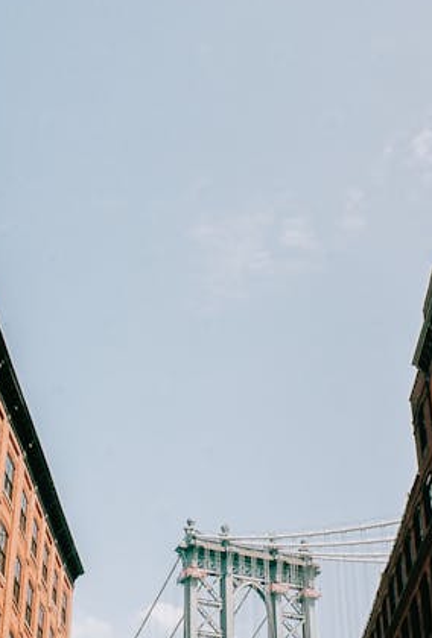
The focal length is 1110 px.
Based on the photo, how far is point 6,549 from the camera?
43599 mm

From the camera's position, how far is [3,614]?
1655 inches

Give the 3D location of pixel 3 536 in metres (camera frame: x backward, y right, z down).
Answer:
(-43.41, -8.40, 8.64)

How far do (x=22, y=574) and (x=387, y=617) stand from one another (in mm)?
23871

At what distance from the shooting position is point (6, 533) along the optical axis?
144 ft

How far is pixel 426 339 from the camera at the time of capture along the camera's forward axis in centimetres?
4645

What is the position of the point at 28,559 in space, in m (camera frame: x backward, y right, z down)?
(-47.48, -8.14, 10.44)

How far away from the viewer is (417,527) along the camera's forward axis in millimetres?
52164

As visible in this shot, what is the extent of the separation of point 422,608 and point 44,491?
59.7ft

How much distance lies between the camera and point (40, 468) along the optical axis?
163ft

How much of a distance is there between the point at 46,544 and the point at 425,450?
1850cm

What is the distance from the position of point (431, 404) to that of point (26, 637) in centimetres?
1992

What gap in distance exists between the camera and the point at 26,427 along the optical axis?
46.5m

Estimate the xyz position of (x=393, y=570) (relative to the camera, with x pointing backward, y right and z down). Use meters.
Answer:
(-57.94, 9.37, 13.31)

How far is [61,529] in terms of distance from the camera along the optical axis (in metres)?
55.5

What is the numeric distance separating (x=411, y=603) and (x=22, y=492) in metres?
19.4

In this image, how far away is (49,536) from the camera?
5378cm
